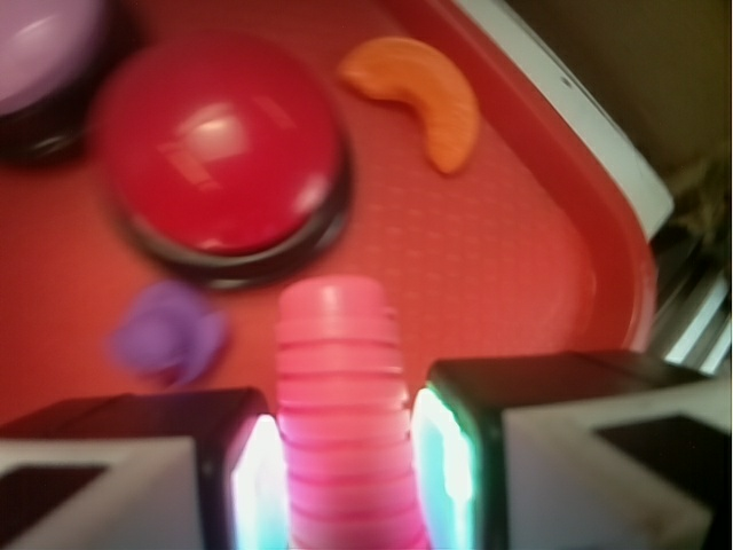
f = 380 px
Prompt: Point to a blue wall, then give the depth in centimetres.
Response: I can't tell, because I don't see any blue wall.

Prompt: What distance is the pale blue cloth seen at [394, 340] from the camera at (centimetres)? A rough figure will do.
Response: I can't answer that: there isn't a pale blue cloth in the photo.

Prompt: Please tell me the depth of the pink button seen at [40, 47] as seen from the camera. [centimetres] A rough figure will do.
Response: About 11cm

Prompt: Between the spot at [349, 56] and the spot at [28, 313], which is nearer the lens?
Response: The spot at [28, 313]

